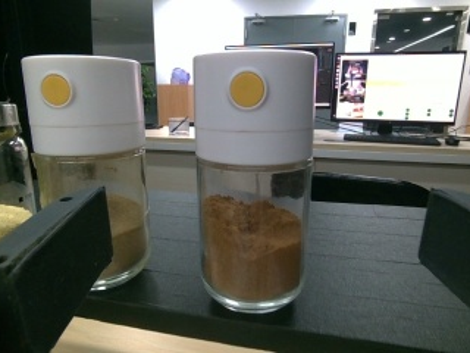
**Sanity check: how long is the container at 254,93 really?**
Approx. 12.4 cm

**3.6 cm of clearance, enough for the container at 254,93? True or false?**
False

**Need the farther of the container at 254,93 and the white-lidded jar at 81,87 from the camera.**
The white-lidded jar

